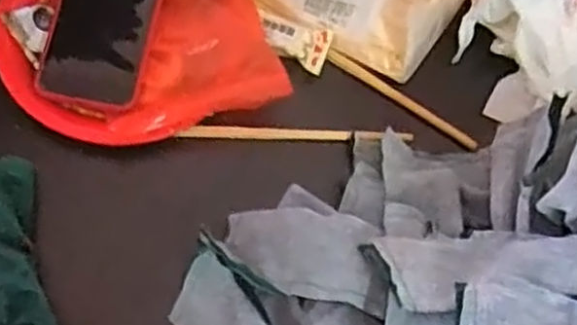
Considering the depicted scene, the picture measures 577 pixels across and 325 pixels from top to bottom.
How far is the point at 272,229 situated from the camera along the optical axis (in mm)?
435

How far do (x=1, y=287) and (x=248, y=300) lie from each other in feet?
0.465

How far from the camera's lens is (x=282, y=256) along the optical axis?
0.421 m

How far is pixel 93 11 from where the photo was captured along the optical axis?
2.059ft

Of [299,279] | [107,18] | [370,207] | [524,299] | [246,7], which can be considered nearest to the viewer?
[524,299]

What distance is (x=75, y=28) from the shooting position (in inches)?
24.35

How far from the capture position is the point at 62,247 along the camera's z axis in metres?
0.465

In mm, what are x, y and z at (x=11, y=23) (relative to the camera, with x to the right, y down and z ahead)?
(-187, -94, 494)

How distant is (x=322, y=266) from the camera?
1.321ft

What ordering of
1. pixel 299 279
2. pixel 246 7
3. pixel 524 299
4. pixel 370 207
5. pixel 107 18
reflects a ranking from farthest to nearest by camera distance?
pixel 107 18, pixel 246 7, pixel 370 207, pixel 299 279, pixel 524 299

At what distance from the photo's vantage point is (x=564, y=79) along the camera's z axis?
52.2 cm

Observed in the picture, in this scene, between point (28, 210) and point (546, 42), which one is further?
point (546, 42)

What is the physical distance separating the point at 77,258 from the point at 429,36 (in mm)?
273

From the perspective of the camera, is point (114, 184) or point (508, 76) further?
point (508, 76)

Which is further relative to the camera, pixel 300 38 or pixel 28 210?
pixel 300 38

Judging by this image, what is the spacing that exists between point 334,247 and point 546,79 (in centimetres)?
20.3

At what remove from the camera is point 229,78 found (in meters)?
0.489

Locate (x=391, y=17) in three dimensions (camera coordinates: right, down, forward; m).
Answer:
(0.064, -0.092, 0.506)

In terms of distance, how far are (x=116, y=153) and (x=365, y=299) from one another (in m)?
0.190

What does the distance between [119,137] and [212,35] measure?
0.301 feet

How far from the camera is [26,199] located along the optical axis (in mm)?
448

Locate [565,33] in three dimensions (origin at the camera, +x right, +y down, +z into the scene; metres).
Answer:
(0.175, -0.081, 0.520)

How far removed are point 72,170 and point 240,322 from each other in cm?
15.1
